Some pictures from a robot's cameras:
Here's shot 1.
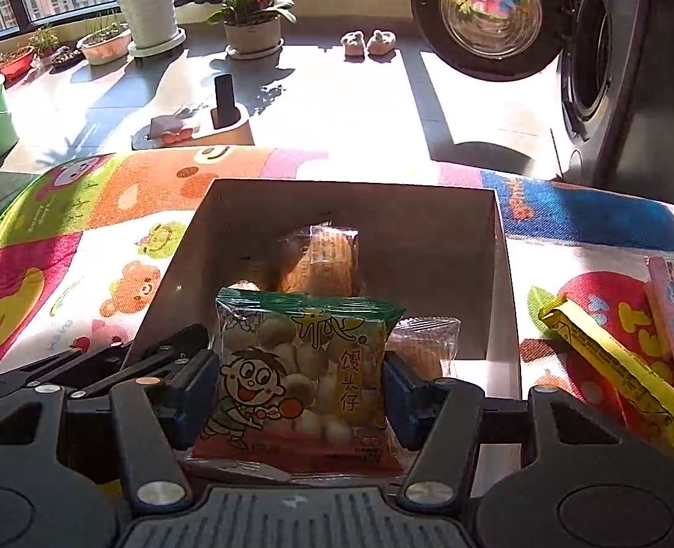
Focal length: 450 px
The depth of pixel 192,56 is 199.3 cm.
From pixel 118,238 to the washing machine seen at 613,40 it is 103.3 cm.
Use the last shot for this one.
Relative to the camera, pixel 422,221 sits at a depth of 30.5 cm.
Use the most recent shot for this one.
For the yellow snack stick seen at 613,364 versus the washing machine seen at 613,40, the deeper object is the washing machine.
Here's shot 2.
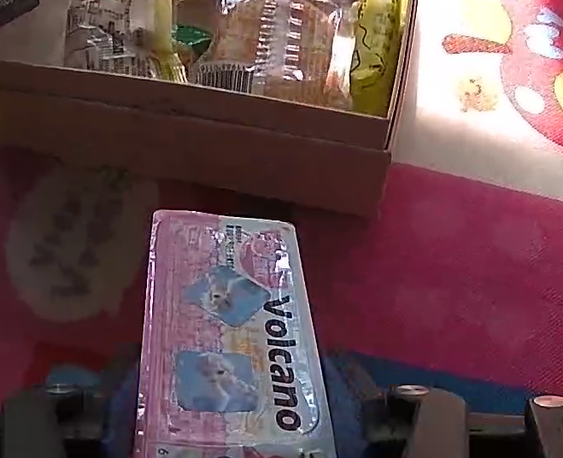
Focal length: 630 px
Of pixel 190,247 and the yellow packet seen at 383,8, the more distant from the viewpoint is the yellow packet seen at 383,8.
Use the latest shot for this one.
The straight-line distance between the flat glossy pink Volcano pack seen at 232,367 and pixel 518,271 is 20.0 cm.
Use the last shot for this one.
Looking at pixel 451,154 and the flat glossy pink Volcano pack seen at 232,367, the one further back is pixel 451,154.
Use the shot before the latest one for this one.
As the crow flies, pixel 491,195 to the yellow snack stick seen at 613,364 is 13.7 cm.
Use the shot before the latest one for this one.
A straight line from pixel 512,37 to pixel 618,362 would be 135.1 cm long.
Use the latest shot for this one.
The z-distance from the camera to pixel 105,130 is 27.7 cm.
